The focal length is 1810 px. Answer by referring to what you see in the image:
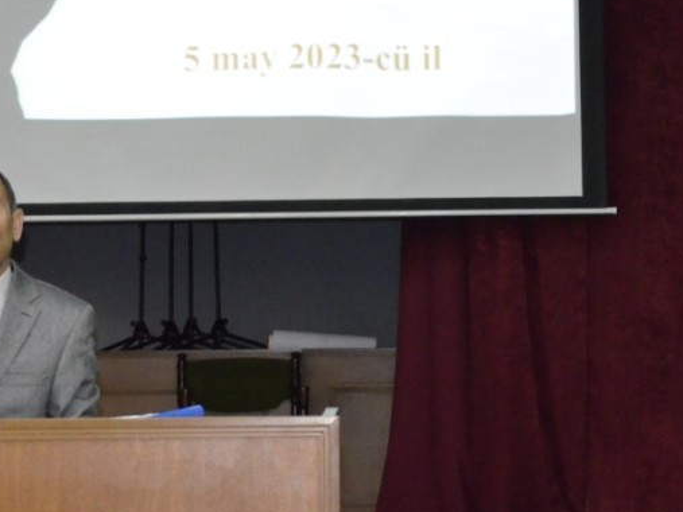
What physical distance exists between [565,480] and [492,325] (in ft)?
1.76

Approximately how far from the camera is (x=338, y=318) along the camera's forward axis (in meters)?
8.22

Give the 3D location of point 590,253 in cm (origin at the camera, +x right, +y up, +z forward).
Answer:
(79, 1, 567)

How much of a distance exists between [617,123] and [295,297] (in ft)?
9.45

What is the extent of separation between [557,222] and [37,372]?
251 cm

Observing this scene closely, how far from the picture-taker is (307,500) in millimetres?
2439

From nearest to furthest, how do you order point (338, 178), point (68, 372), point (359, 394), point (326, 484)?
point (326, 484) → point (68, 372) → point (338, 178) → point (359, 394)

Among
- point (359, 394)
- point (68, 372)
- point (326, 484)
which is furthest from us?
point (359, 394)

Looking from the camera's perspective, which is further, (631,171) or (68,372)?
(631,171)

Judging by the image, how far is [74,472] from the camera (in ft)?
8.05

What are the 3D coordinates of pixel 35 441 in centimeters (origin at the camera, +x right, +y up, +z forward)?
(-41, -25, 246)

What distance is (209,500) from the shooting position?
8.00ft

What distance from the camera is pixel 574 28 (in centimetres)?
489

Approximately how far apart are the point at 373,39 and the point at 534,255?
113 cm

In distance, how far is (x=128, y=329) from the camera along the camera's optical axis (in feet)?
27.1

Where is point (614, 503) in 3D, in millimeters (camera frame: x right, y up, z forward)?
(848, -764, 5610)

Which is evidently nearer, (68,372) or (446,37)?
(68,372)

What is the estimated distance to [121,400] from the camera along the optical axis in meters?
6.42

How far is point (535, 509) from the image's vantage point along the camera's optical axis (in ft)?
18.6

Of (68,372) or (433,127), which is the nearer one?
(68,372)

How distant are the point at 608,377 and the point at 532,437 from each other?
0.30 meters

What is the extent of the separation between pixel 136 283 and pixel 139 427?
5897 millimetres

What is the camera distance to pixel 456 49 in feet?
16.0
